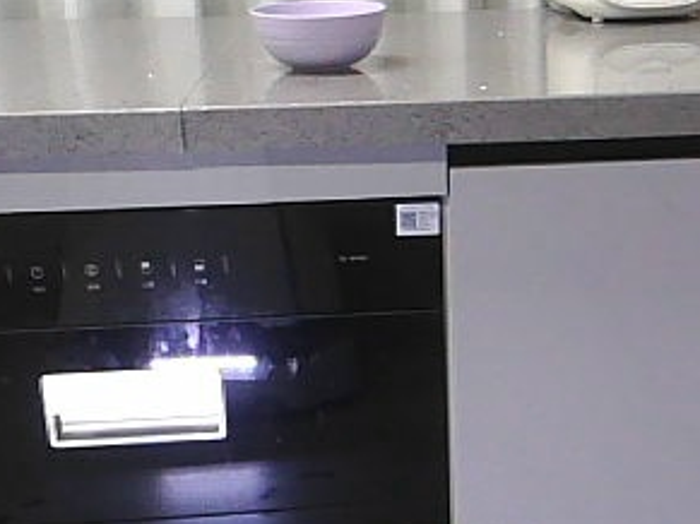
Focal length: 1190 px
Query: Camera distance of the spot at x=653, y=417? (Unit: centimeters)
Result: Roughly 114.3 cm from the viewpoint.
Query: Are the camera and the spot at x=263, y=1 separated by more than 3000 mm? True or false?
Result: False.
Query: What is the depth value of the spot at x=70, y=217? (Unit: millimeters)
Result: Roughly 1079 mm from the viewpoint.
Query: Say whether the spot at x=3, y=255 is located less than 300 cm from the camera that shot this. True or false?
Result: True.
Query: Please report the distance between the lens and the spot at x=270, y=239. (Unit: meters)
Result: The camera is 1.086 m from the spot at x=270, y=239.
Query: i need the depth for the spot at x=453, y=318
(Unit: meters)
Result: The camera is 1.108 m from the spot at x=453, y=318.
